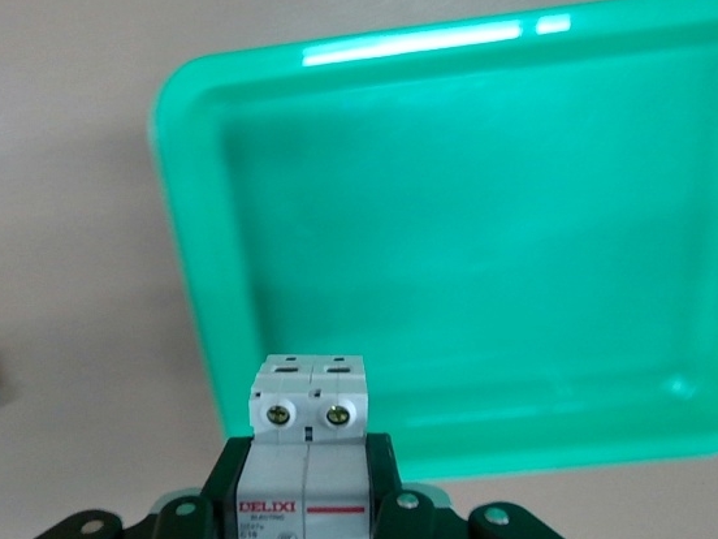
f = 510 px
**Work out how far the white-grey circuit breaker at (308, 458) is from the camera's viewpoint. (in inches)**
The depth is 5.6 inches.

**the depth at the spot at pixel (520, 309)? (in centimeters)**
31.4 centimeters from the camera.

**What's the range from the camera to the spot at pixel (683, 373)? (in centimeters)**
32.9 centimeters, roughly.

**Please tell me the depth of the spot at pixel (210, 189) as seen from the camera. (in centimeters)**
27.8 centimeters from the camera.

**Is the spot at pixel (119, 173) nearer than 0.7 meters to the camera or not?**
Yep.

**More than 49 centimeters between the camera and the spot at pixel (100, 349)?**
Nope.

